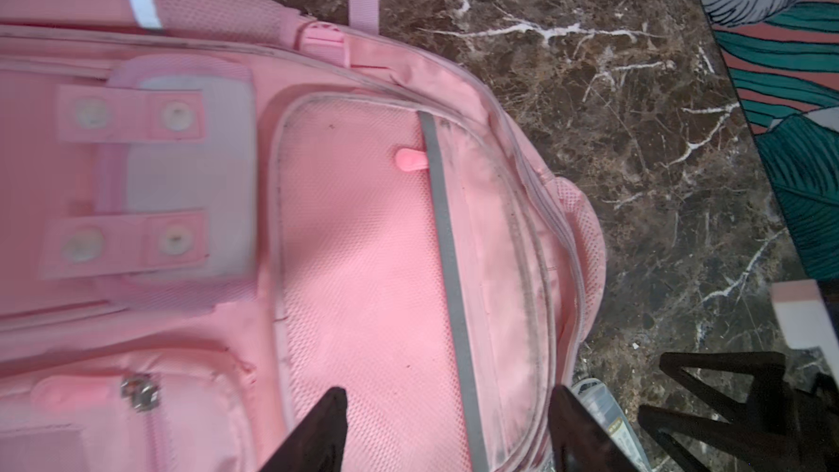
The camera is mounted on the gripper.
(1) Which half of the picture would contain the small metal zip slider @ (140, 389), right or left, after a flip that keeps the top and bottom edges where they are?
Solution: right
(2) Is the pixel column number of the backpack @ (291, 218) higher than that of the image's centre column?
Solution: no
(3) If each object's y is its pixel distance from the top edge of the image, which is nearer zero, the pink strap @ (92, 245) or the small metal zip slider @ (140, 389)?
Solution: the pink strap
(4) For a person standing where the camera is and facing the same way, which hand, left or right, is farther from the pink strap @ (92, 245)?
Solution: right
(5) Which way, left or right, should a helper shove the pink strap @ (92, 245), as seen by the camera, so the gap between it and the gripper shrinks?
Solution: right
